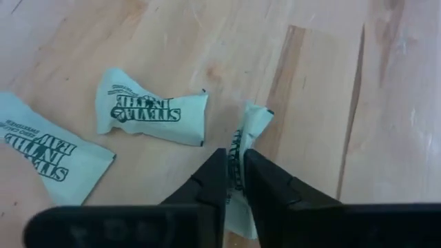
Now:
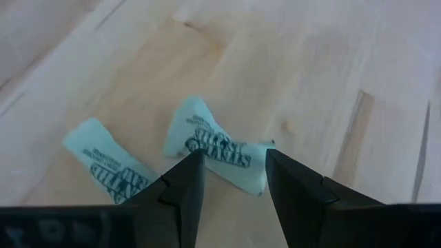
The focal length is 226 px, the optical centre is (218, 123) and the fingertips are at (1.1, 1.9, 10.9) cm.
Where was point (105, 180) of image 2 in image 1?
[21, 147]
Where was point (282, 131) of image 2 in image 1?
[208, 78]
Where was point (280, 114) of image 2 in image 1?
[205, 62]
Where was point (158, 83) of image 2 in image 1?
[79, 55]
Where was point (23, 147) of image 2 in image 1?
out of view
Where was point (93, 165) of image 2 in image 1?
[7, 135]
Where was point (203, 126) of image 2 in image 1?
[124, 92]
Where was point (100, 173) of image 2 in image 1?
[16, 141]
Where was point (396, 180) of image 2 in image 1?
[331, 106]
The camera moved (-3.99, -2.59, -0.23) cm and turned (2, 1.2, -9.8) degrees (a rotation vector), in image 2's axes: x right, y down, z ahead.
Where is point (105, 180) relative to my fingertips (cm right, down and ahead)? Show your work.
Match in image 1: (21, 147)
Lens distortion: small
Corrected for the turn = (21, 147) rotated by (-2, -1.2, 9.8) degrees = (10, 120)
Disparity in x = 10 − 105 = -95 px
Pixels from centre = 10 − 218 = -208 px
Depth = (focal length × move right − pixels from centre × move ahead) ÷ disparity = (226 × (-3.99) − (-208) × (-0.23)) ÷ (-95) = (-901.74 − 47.84) ÷ (-95) = -949.58 ÷ (-95) = 10.0 cm
Right of the camera = (x − centre x) × depth ÷ focal length = (105 − 218) × 10.0 ÷ 226 = -5.0 cm
Down from the camera = (y − centre y) × depth ÷ focal length = (180 − 123) × 10.0 ÷ 226 = 2.5 cm
From the fingertips = (right, down, depth) − fingertips = (-5.0, 2.5, 10.0) − (1.1, 1.9, 10.9) = (-6.1, 0.6, -0.9) cm
Between the fingers? no
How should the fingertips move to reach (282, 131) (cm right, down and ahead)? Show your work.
Match in image 1: (208, 78)
Lens distortion: small
Corrected for the turn = (208, 78) rotated by (-2, -1.2, 9.8) degrees = (210, 85)
Disparity in x = 210 − 282 = -72 px
Pixels from centre = 210 − 218 = -8 px
Depth = (focal length × move right − pixels from centre × move ahead) ÷ disparity = (226 × (-3.99) − (-8) × (-0.23)) ÷ (-72) = (-901.74 − 1.84) ÷ (-72) = -903.58 ÷ (-72) = 12.5 cm
Right of the camera = (x − centre x) × depth ÷ focal length = (282 − 218) × 12.5 ÷ 226 = 3.5 cm
Down from the camera = (y − centre y) × depth ÷ focal length = (131 − 123) × 12.5 ÷ 226 = 0.4 cm
From the fingertips = (right, down, depth) − fingertips = (3.5, 0.4, 12.5) − (1.1, 1.9, 10.9) = (2.4, -1.5, 1.6) cm
Between the fingers? no
